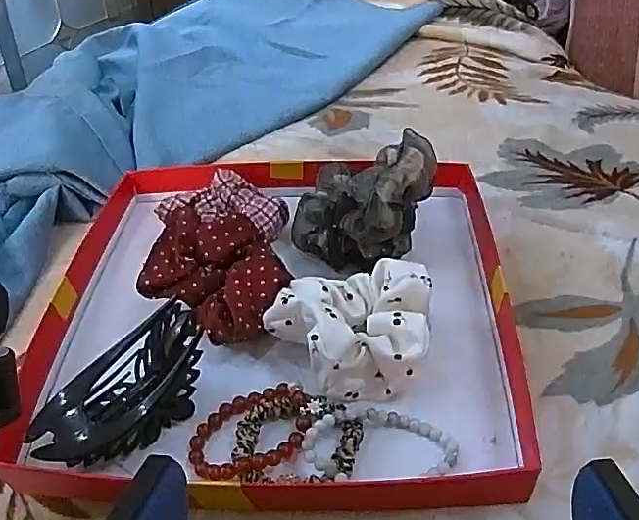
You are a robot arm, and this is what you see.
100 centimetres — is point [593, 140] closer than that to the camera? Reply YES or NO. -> YES.
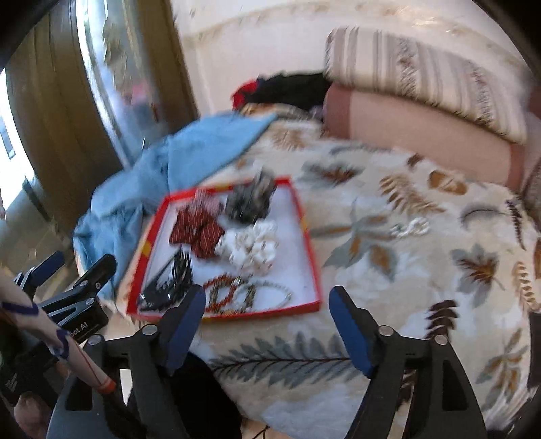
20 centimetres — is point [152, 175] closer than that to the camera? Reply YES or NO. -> NO.
